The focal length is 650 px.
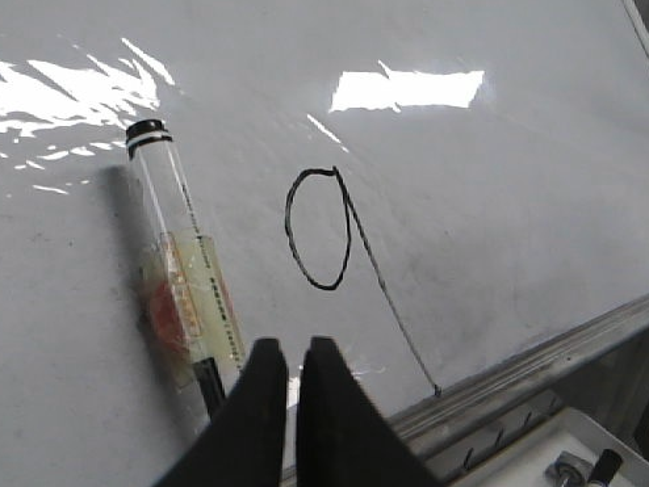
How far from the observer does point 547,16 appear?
49.7 centimetres

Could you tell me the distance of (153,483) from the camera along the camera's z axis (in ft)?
0.663

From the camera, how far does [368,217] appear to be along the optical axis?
0.299m

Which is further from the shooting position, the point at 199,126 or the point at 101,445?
the point at 199,126

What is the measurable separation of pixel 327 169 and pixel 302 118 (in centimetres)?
2.6

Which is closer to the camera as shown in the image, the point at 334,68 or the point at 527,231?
the point at 334,68

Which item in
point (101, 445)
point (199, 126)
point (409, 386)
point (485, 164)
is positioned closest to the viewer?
point (101, 445)

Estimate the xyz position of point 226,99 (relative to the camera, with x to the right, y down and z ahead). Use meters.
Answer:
(-0.041, -0.060, 0.265)

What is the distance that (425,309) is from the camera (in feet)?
1.001

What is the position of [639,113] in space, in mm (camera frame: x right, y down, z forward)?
(264, -110, 554)

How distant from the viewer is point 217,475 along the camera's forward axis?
0.073m

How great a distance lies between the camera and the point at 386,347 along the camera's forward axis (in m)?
0.282

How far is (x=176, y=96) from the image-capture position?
0.815ft

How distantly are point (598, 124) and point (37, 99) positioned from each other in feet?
1.367

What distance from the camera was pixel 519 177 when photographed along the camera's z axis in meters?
0.399

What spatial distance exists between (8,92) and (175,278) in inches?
3.28

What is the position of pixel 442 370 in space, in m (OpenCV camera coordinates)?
(0.053, 0.057, 0.300)

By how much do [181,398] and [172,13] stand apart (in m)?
0.152

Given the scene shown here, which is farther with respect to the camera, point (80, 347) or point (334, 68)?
point (334, 68)

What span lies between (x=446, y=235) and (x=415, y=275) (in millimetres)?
36

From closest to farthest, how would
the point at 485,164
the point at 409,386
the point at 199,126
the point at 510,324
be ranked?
1. the point at 199,126
2. the point at 409,386
3. the point at 510,324
4. the point at 485,164

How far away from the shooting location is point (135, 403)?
205 millimetres

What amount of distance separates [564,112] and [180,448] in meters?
0.372
